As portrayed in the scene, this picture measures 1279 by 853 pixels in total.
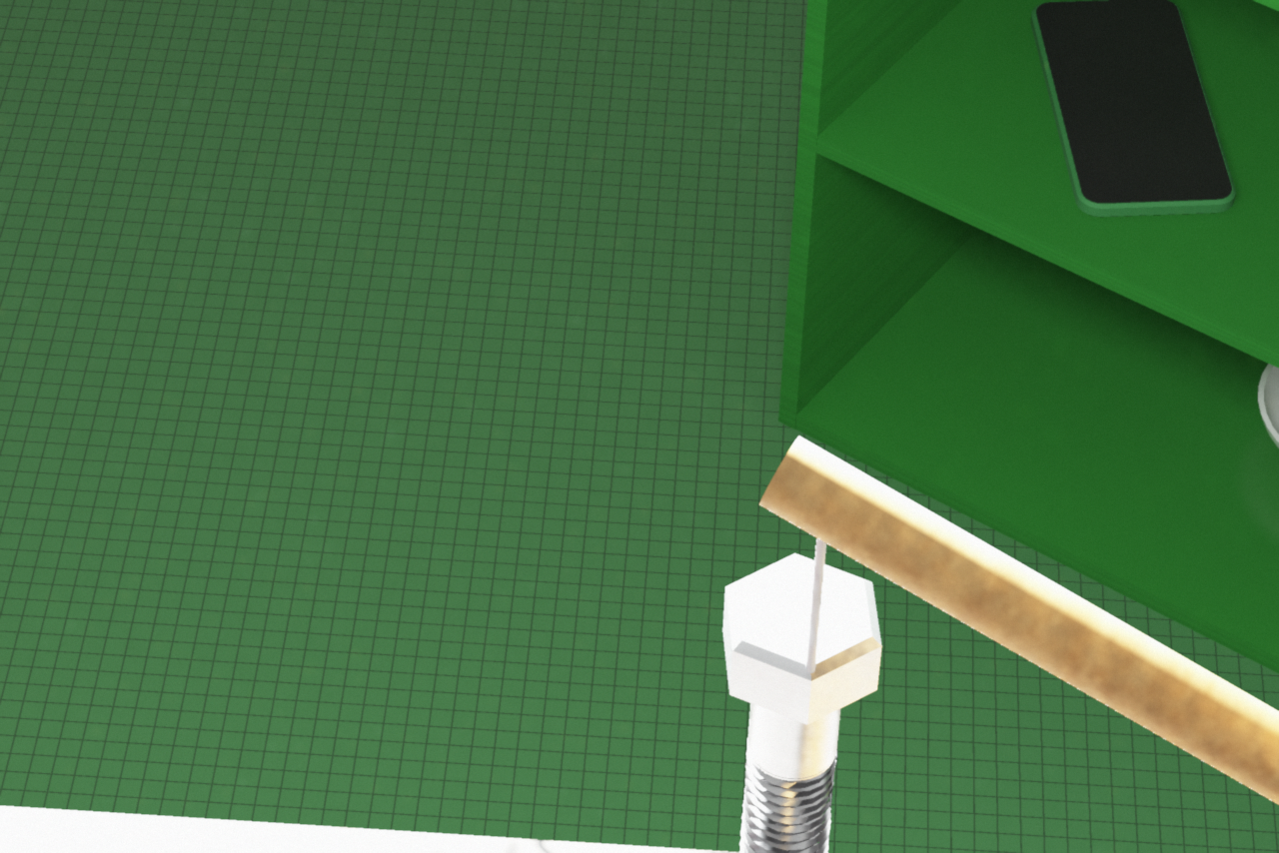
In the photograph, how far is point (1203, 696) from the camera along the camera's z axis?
0.521m

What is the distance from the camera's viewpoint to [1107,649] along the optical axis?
523 millimetres

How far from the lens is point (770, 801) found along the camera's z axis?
59.7 centimetres

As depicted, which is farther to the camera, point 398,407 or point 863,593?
point 398,407

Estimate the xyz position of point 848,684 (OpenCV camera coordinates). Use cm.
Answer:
(3.5, 4.3, 56.9)

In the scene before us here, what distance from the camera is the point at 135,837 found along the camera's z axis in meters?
0.800

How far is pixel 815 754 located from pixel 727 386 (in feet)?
3.970

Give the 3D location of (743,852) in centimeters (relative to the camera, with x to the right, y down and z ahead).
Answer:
(1.9, 7.7, 61.5)

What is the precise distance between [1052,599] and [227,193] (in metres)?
1.409

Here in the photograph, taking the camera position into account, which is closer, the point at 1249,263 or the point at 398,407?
the point at 1249,263

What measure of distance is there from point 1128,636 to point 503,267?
4.415ft

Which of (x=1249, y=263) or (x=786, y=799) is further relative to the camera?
(x=1249, y=263)

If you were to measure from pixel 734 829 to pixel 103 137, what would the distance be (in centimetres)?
60.0

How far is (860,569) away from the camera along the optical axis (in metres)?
1.703

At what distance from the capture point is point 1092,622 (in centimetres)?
52.4

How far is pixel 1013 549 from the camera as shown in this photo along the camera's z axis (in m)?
1.715

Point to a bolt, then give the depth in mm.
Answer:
(795, 694), 566 mm

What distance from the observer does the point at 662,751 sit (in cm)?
161.7
